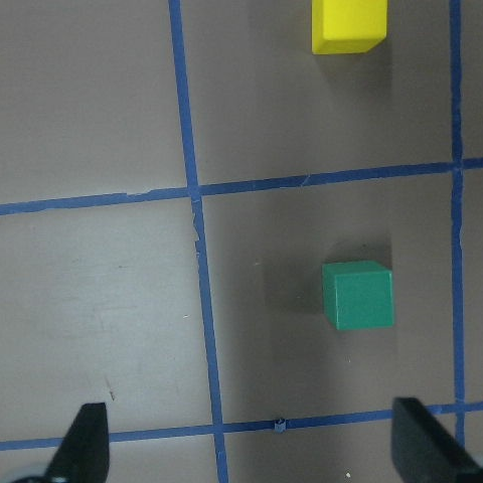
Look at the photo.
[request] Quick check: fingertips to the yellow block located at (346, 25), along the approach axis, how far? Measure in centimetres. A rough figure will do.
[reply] 23 centimetres.
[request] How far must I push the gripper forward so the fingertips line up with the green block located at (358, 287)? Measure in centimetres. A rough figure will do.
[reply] 24 centimetres.
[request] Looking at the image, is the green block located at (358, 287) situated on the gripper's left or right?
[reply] Right.
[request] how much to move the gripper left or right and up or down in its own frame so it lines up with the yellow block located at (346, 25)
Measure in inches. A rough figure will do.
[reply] 4 inches to the right, 8 inches up.
